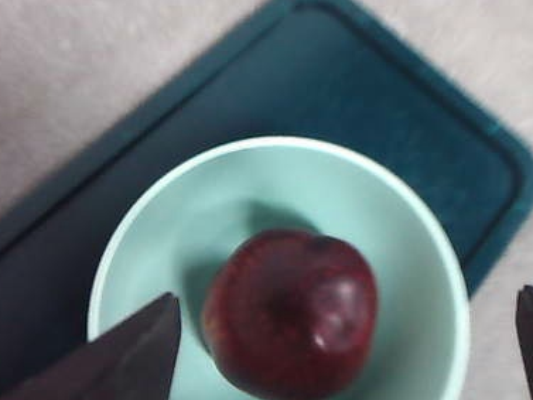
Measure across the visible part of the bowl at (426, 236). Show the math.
True size ≈ 12.5 cm
Edge pixels: (88, 314), (468, 314)
Apparent size = 468 - 88 = 380 px
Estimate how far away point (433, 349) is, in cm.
22.7
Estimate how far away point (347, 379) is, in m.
0.22
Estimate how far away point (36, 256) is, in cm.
25.4
